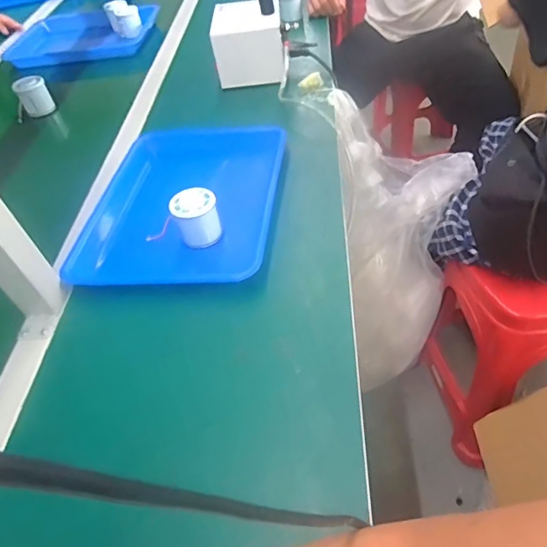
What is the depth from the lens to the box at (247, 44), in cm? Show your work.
Opposite edges: (247, 0), (247, 87)
True span across the view ≈ 17.0 cm
Apparent span = 87 − 0 = 87 px
Focal length ≈ 490 px
Distance = focal length × true span / apparent span = 490 × 17.0 / 87 = 95.7 cm
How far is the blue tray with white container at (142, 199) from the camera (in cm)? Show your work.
Opposite edges: (73, 245), (267, 245)
True span across the view ≈ 27.6 cm
Apparent span = 267 − 73 = 194 px
Distance = focal length × true span / apparent span = 490 × 27.6 / 194 = 69.7 cm
